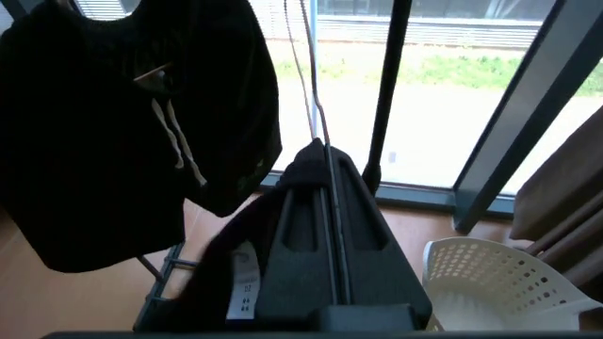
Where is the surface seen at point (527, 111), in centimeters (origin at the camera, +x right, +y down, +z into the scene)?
(63.6, -15.7, 84.4)

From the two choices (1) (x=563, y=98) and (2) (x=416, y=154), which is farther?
(2) (x=416, y=154)

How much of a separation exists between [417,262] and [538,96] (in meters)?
0.691

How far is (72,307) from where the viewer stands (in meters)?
1.125

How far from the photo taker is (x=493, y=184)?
101.7 centimetres

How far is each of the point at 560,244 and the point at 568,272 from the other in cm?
10.1

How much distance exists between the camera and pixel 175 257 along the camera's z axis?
122.2cm

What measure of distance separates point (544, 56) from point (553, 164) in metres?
0.350

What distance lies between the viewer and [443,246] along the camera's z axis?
0.986 metres

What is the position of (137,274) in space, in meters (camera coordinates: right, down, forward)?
(-0.634, 0.419, 1.191)

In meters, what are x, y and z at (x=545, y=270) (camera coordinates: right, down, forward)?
(0.729, 0.305, 0.893)

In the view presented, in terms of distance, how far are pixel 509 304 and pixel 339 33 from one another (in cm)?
103.8

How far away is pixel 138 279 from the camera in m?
1.180

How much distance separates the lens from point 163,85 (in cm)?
50.4

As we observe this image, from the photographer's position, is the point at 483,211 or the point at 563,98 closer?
the point at 563,98

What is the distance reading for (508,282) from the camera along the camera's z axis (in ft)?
3.285

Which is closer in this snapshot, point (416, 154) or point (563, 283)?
point (563, 283)

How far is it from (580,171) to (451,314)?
603 millimetres

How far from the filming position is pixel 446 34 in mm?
846

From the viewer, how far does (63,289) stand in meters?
1.166

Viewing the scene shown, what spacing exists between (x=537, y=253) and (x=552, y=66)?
675 millimetres
